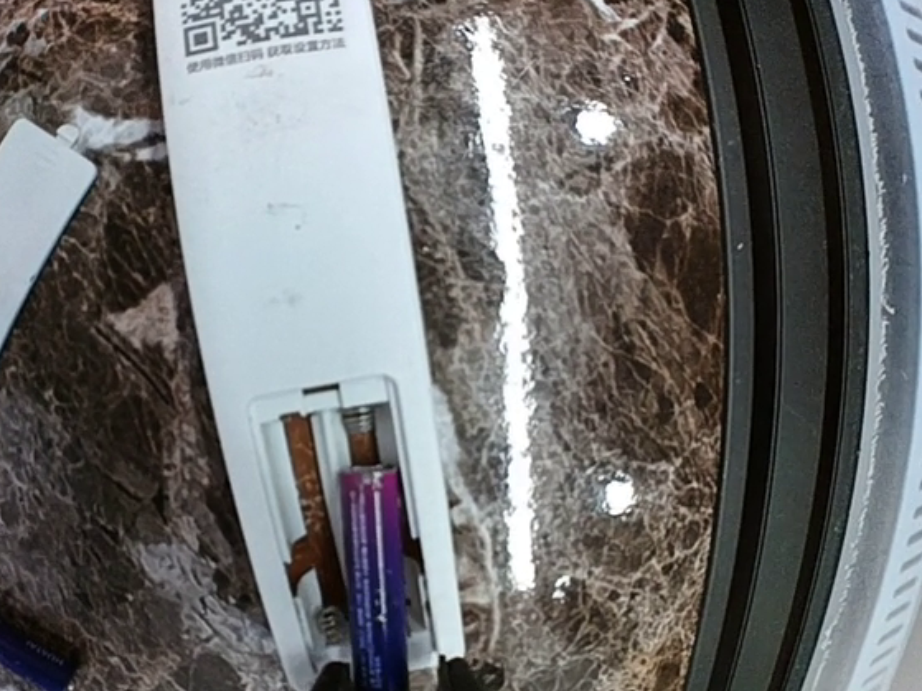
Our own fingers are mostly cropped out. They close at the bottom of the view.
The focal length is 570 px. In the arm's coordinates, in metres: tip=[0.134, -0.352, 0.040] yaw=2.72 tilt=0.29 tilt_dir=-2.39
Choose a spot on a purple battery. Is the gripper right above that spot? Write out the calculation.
Purple battery: at (373, 541)
Where the gripper would land: (382, 608)
Error right in the picture ≈ -0.003 m
Error up in the picture ≈ 0.028 m
Picture right, in the arm's axes = (cos(yaw), sin(yaw)) = (cos(2.72), sin(2.72)) = (-0.912, 0.409)
Picture up, in the arm's axes = (-sin(yaw), cos(yaw)) = (-0.409, -0.912)
Move = error right * picture right + error up * picture up = -0.003 * (-0.912, 0.409) + 0.028 * (-0.409, -0.912) = (-0.009, -0.027) m
Target = tip + move = (0.134, -0.352) + (-0.009, -0.027) = (0.125, -0.379) m
Distance to move = sqrt((-0.009)^2 + (-0.027)^2) = 0.028 m
Lined up (within 0.02 m)? 0.028 >= 0.02, so no
